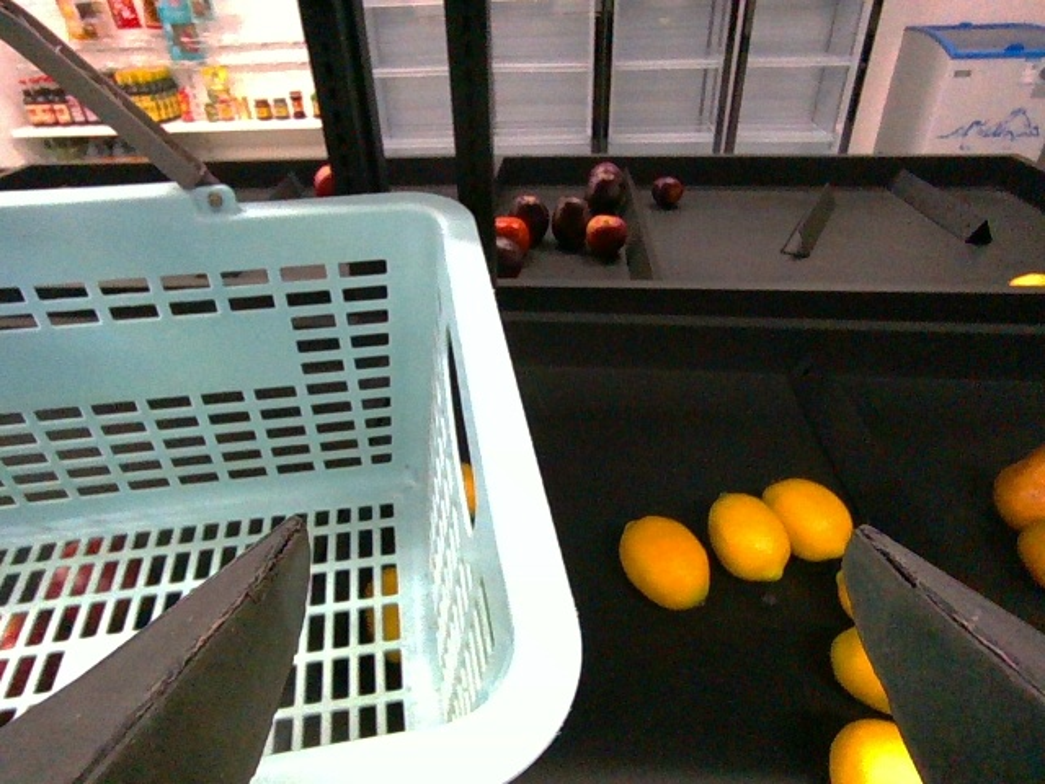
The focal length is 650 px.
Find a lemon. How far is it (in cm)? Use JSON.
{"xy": [745, 530], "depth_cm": 56.7}
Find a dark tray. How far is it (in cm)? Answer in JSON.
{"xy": [742, 670], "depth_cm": 50.6}
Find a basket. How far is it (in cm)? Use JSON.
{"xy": [222, 366], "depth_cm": 36.1}
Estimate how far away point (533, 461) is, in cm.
21.1
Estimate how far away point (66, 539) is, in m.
0.404
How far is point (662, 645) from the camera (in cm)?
52.5
